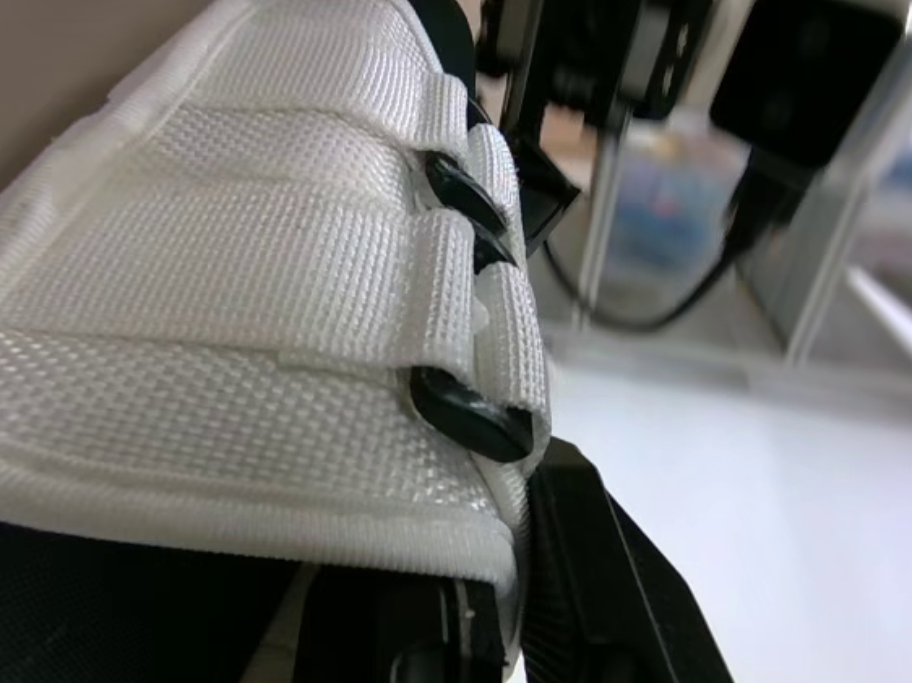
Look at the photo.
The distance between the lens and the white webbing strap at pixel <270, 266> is 6.8 centimeters.
